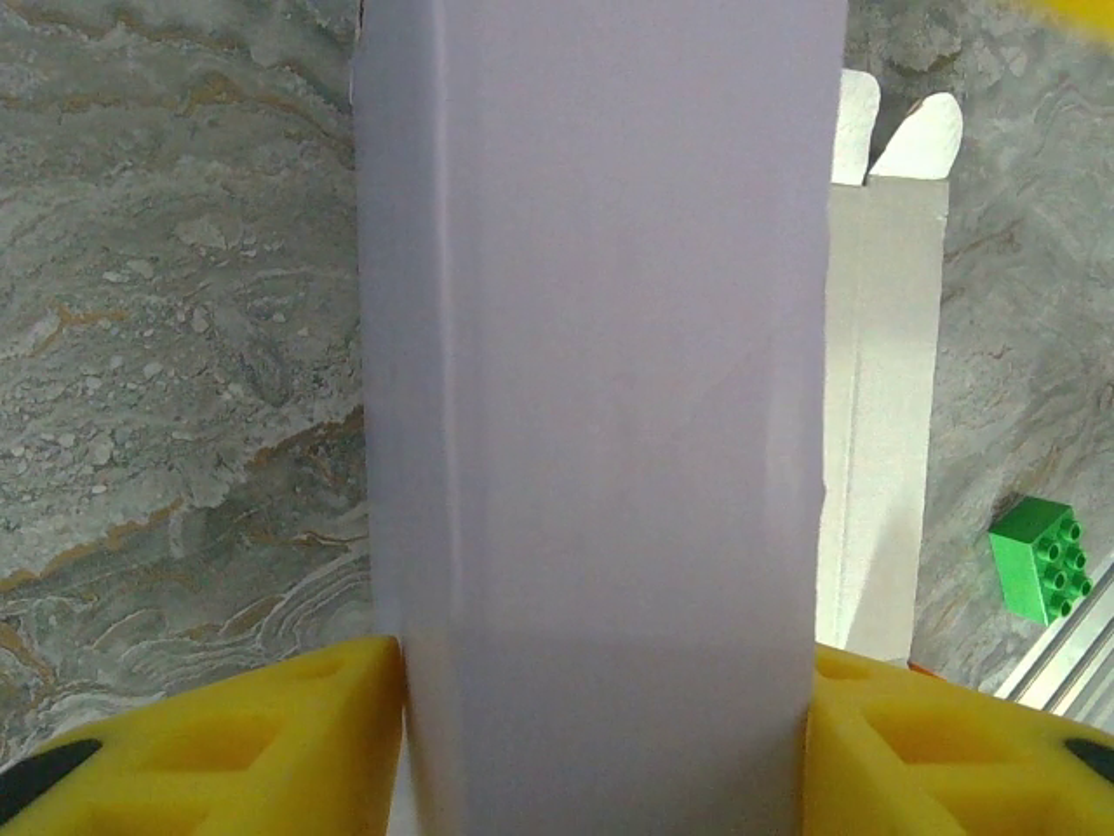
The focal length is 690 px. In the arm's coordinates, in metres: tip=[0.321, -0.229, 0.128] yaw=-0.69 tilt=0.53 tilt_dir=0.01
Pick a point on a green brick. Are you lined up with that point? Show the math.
Green brick: pixel (1043, 558)
Going straight down, the gripper lands at: (575, 676)
Gap right in the picture ≈ 0.273 m
Gap up in the picture ≈ -0.051 m, ignoring height (the point only appears above the landing spot because of the viewpoint)
Picture right, in the arm's axes = (cos(yaw), sin(yaw)) = (cos(-0.69), sin(-0.69)) = (0.771, -0.637)
Picture up, in the arm's axes = (-sin(yaw), cos(yaw)) = (0.637, 0.771)
Move = gap right · picture right + gap up · picture up = 0.273 · (0.771, -0.637) + (-0.051) · (0.637, 0.771) = (0.178, -0.213) m
Goal = tip + move = (0.321, -0.229) + (0.178, -0.213) = (0.499, -0.442) m
Distance to move = √(0.178² + (-0.213)²) = 0.278 m
Lined up (within 0.02 m)? 0.278 ≥ 0.02, so no
